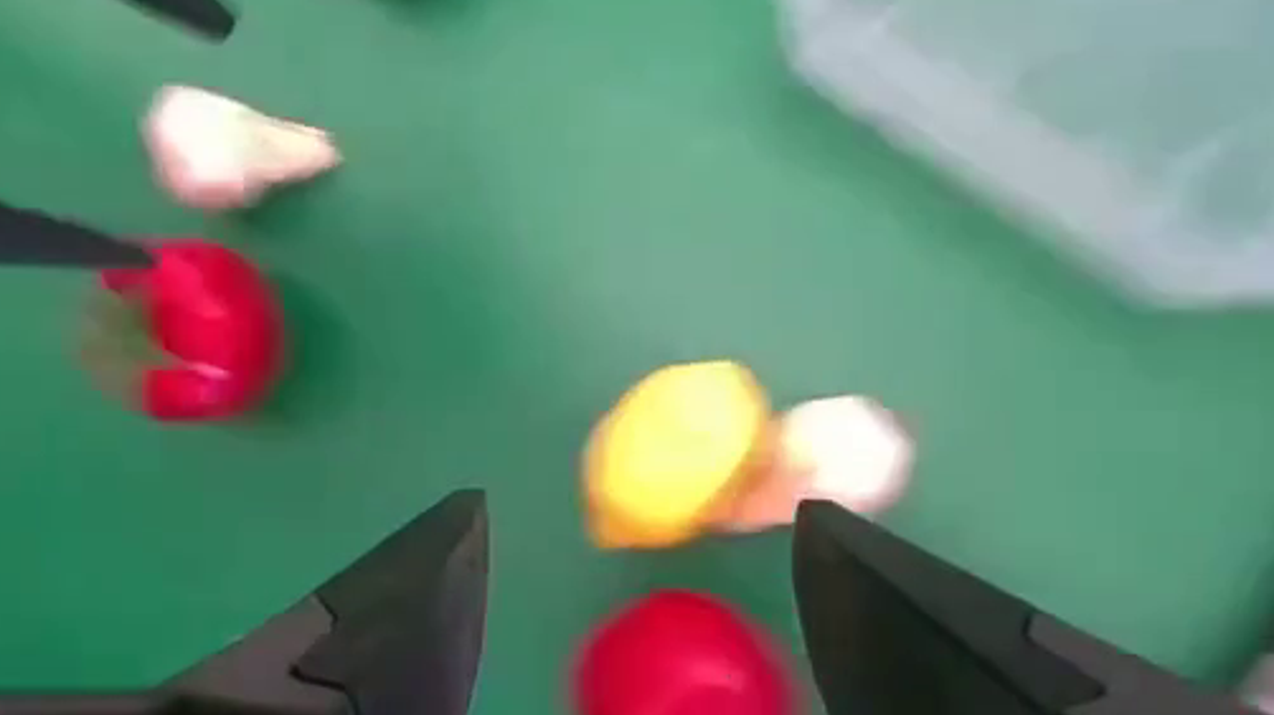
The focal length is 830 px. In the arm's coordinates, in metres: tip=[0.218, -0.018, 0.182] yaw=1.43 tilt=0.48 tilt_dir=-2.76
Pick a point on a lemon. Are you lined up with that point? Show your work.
Lemon: pixel (676, 447)
Where the gripper would land: (725, 471)
Gap right in the image: about -0.014 m
Gap up in the image: about 0.007 m
Image right, in the arm's axes = (cos(yaw), sin(yaw)) = (cos(1.43), sin(1.43)) = (0.140, 0.990)
Image up, in the arm's axes = (-sin(yaw), cos(yaw)) = (-0.990, 0.140)
Move = gap right * image right + gap up * image up = -0.014 * (0.140, 0.990) + 0.007 * (-0.990, 0.140) = (-0.009, -0.013) m
Target = tip + move = (0.218, -0.018) + (-0.009, -0.013) = (0.209, -0.031) m
Distance to move = sqrt((-0.009)^2 + (-0.013)^2) = 0.016 m
Lined up (within 0.02 m)? 0.016 < 0.02, so yes
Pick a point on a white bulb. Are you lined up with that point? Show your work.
White bulb: pixel (846, 455)
Where the gripper would land: (725, 471)
Gap right in the image: about 0.036 m
Gap up in the image: about 0.005 m
Image right, in the arm's axes = (cos(yaw), sin(yaw)) = (cos(1.43), sin(1.43)) = (0.140, 0.990)
Image up, in the arm's axes = (-sin(yaw), cos(yaw)) = (-0.990, 0.140)
Move = gap right * image right + gap up * image up = 0.036 * (0.140, 0.990) + 0.005 * (-0.990, 0.140) = (0.000, 0.036) m
Target = tip + move = (0.218, -0.018) + (0.000, 0.036) = (0.218, 0.018) m
Distance to move = sqrt(0.000^2 + 0.036^2) = 0.036 m
Lined up (within 0.02 m)? 0.036 >= 0.02, so no
